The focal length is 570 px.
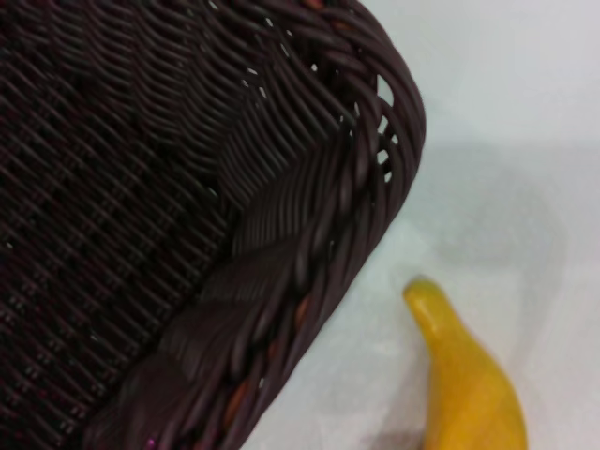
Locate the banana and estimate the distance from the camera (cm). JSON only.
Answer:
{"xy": [469, 384], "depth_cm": 19.8}

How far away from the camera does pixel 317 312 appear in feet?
0.398

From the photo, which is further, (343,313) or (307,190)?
(343,313)

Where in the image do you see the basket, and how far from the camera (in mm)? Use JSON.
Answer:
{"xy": [314, 239], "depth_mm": 127}

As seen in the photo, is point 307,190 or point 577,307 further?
point 577,307

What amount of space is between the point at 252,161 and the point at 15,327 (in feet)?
0.339

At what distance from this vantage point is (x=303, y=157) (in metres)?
0.164

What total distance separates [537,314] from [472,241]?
3.8 centimetres

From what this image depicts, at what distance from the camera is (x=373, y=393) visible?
21.4cm

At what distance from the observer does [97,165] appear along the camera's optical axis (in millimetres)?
217

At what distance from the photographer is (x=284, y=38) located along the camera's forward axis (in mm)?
149

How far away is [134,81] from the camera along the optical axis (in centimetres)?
20.6

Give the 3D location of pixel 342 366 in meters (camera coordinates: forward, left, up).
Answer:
(0.215, -0.014, -0.053)

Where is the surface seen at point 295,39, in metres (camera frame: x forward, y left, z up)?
(0.149, 0.003, 0.049)

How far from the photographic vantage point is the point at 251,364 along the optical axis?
119 mm

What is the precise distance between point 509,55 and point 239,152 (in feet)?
0.422

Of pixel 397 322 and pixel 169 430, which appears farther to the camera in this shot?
pixel 397 322

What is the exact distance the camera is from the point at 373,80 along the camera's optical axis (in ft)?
0.449
